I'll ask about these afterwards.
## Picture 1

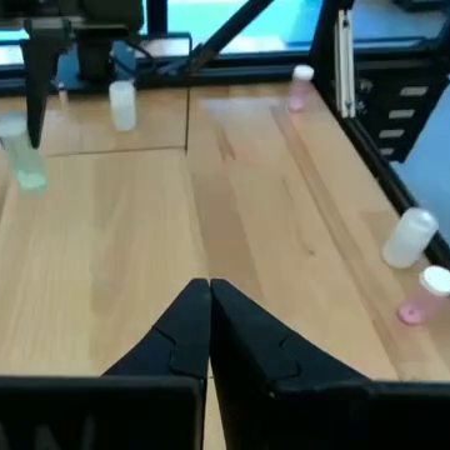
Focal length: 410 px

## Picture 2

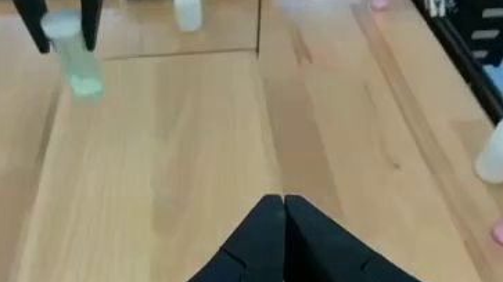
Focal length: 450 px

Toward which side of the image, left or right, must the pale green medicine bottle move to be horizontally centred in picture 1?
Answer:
right
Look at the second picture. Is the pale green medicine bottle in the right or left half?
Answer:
left
